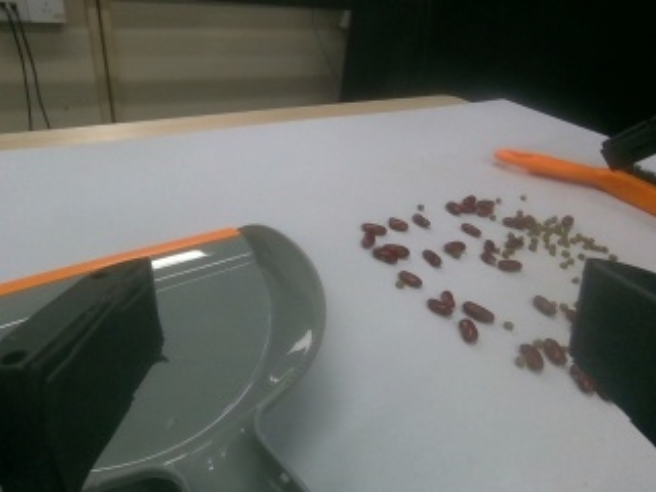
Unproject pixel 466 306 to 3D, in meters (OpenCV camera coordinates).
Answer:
(0.076, 0.033, 0.246)

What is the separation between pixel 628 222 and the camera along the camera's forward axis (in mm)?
374

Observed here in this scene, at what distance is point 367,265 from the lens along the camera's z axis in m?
0.27

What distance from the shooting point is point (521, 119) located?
0.61 meters

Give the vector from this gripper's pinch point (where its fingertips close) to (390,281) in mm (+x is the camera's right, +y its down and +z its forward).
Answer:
(29, 14, 150)

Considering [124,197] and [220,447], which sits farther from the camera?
[124,197]

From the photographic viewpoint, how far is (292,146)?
42.0cm

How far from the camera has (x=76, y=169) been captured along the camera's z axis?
0.33m

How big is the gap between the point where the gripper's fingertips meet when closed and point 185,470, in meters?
0.10

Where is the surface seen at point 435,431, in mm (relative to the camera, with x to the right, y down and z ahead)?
(44, 76, 181)

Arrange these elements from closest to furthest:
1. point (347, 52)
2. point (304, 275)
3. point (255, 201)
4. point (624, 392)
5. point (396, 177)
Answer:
point (624, 392) < point (304, 275) < point (255, 201) < point (396, 177) < point (347, 52)

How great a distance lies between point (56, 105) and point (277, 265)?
4.321ft

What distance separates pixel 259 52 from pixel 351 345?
5.127 ft

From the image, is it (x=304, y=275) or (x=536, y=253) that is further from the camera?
(x=536, y=253)

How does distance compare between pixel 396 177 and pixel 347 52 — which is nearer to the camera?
pixel 396 177

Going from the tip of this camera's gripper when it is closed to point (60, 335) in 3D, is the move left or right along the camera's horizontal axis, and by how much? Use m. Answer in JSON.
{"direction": "left", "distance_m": 0.046}

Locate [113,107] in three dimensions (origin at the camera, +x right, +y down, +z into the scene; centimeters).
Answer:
(-66.9, -43.2, 137.2)

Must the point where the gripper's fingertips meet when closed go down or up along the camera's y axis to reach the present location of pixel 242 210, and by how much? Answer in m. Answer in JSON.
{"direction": "up", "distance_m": 0.033}

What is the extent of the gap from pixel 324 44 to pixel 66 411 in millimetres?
1831

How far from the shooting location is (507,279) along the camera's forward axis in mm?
280

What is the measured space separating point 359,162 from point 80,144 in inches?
9.42

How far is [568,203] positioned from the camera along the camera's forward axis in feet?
1.28

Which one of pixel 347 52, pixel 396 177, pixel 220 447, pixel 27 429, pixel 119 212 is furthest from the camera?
pixel 347 52

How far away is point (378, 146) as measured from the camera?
450 mm

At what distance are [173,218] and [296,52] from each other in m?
1.54

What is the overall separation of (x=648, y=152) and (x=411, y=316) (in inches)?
11.54

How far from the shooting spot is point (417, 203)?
0.35 meters
